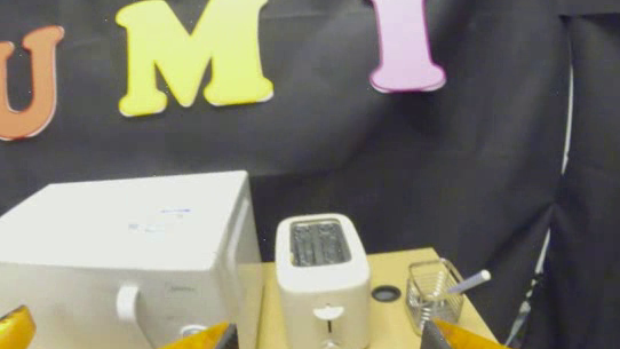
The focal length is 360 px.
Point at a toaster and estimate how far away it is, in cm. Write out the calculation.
Location: (323, 287)
Endpoints: (278, 287), (371, 287)
Size in pixels = 371 − 278 = 93 px
Physical size ≈ 12.2 cm
Distance = focal length × physical size / size in pixels = 360 × 12.2 / 93 = 47.2 cm
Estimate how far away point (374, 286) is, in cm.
68.2
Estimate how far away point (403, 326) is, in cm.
55.4
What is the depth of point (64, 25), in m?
0.63
